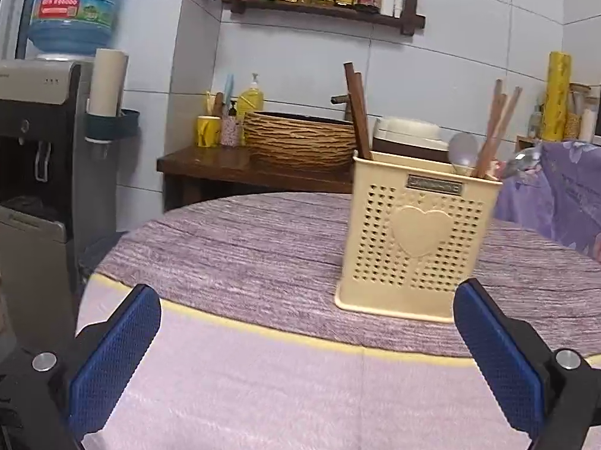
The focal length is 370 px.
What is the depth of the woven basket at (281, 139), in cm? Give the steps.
Actual size ≈ 14.4 cm
Opposite edges: (294, 167), (302, 116)
Size in the image = √((302 − 294)² + (167 − 116)²) = 52 px
Distance = focal length × actual size ÷ size in the image = 370 × 14.4 ÷ 52 = 102.5 cm
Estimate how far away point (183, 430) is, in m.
0.18
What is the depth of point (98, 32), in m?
0.82
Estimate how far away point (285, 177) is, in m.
0.95
